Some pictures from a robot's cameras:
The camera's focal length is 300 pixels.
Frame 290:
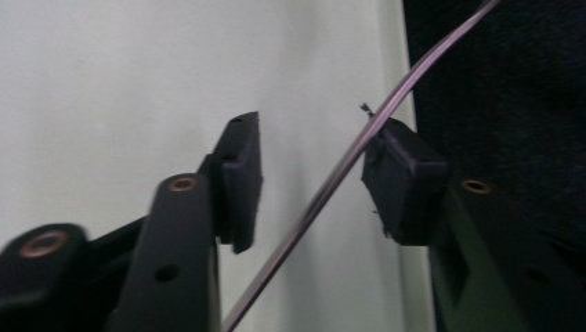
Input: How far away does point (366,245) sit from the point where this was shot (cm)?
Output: About 15 cm
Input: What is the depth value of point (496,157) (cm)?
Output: About 18 cm
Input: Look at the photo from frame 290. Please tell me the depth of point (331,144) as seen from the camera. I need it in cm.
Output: About 16 cm
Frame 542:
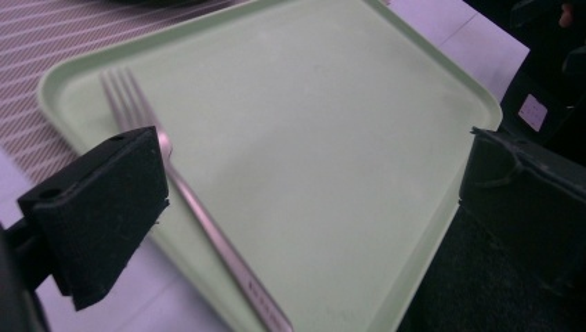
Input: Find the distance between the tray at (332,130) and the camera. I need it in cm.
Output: About 26 cm
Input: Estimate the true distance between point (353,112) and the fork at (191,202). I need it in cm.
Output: About 17 cm
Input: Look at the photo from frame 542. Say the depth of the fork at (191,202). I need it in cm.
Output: About 19 cm
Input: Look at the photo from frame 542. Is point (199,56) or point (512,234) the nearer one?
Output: Point (512,234)
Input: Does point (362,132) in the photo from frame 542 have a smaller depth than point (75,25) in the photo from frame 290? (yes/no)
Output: No
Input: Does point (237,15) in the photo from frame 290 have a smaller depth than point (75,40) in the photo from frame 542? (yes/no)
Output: Yes
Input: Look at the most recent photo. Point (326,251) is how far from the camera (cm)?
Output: About 20 cm
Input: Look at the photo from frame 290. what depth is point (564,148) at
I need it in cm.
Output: About 17 cm
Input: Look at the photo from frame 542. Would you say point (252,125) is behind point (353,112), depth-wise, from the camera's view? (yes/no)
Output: No
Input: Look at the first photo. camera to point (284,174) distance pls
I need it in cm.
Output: About 16 cm
